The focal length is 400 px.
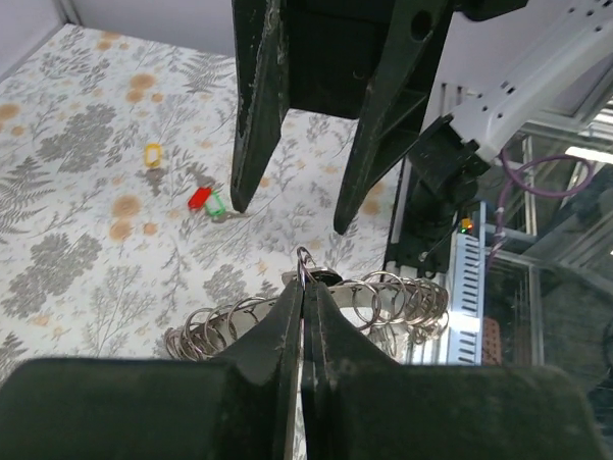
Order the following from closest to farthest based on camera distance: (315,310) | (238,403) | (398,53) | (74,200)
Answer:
(238,403) → (315,310) → (398,53) → (74,200)

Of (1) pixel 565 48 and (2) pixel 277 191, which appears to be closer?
(1) pixel 565 48

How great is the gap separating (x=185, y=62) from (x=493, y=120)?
572 millimetres

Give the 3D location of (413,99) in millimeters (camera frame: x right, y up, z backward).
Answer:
(48, 59, -180)

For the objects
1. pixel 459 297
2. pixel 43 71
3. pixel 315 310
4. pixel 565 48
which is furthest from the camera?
pixel 43 71

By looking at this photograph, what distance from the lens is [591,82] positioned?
66.6 cm

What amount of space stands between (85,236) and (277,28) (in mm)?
475

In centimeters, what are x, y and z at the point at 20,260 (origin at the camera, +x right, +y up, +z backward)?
(-36.7, -3.9, -50.8)

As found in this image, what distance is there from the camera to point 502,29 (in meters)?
0.660

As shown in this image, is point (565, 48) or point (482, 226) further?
point (482, 226)

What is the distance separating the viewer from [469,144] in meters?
0.440

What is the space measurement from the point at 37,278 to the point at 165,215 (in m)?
0.174

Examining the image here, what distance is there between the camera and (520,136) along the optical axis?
27.52 inches

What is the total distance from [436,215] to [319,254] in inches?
6.50

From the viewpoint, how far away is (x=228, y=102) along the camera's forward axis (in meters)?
0.694

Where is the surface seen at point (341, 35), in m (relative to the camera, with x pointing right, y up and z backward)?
(0.015, 0.087, -0.178)

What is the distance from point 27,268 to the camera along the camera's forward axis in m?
0.502

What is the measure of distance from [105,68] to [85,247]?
386 millimetres

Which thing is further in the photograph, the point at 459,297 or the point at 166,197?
the point at 166,197

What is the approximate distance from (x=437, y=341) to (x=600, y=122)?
557 millimetres

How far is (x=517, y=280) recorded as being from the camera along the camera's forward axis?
1.730 feet

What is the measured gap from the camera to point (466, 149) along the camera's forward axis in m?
0.441

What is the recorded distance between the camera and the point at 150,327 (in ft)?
1.531
